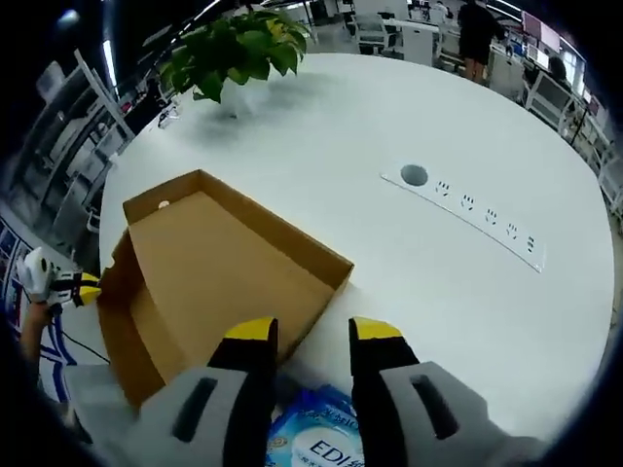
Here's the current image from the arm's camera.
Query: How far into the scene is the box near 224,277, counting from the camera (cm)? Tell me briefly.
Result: Looks like 19.5 centimeters.
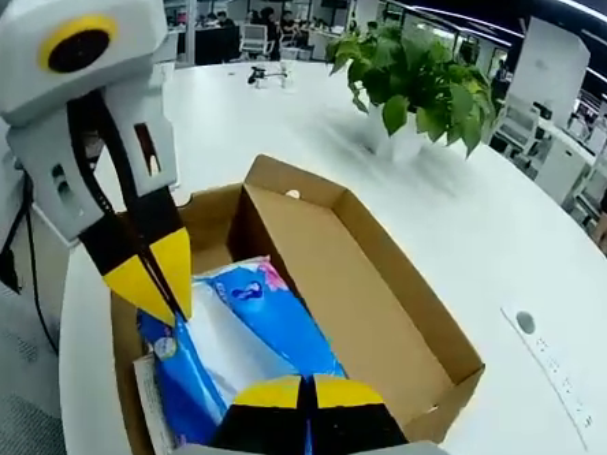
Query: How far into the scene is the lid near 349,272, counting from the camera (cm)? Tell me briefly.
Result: Looks like 30.4 centimeters.
